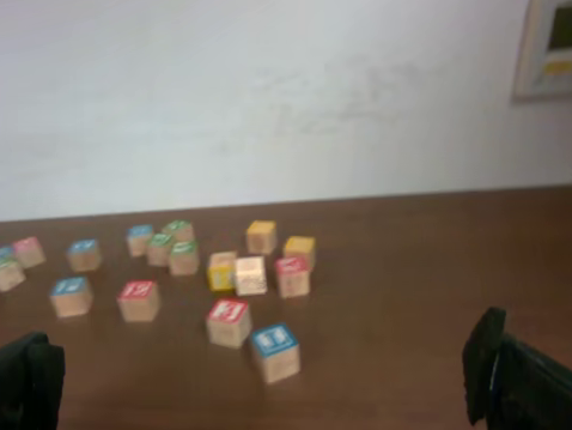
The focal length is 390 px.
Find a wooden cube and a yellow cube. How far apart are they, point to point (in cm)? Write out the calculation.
Wooden cube: at (227, 322), depth ≈ 34.8 cm
Yellow cube: at (299, 246), depth ≈ 45.1 cm
Gap in the image plane ≈ 9.9 cm
Depth gap = 45.1 − 34.8 = 10.3 cm
Total distance = √(gap in the image plane² + depth gap²) = √(9.9² + 10.3²) = 14.3 cm
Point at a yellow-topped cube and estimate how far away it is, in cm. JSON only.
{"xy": [262, 231], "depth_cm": 49.5}
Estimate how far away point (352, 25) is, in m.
0.52
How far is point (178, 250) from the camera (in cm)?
47.3
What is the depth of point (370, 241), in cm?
50.3
